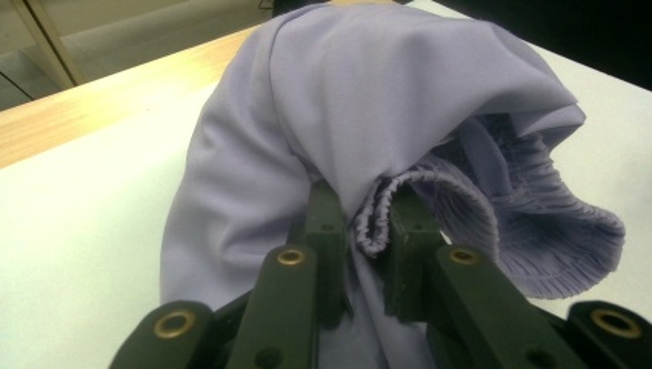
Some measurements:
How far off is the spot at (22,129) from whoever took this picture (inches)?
10.7 in.
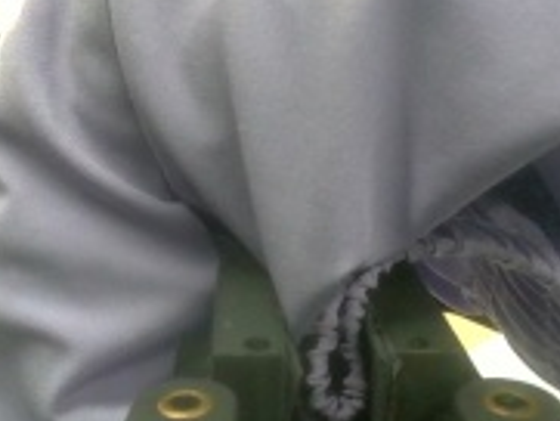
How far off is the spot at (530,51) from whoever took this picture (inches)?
3.1 in.
